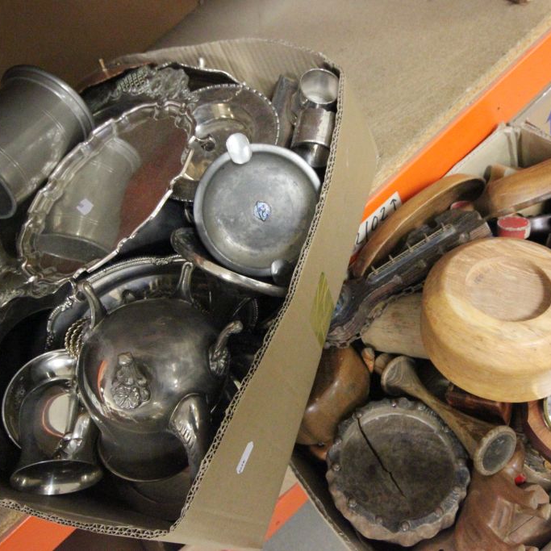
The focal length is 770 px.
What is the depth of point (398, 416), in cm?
72.8
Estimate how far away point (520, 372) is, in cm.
61.9
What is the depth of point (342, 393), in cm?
72.5
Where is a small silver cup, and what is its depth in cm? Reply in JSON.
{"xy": [10, 141], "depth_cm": 65.6}
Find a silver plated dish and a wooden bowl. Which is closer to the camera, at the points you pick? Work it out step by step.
Silver plated dish: at (106, 192), depth ≈ 72.0 cm
Wooden bowl: at (507, 319), depth ≈ 63.4 cm
Depths: 63.4 < 72.0
Closer to the camera: wooden bowl
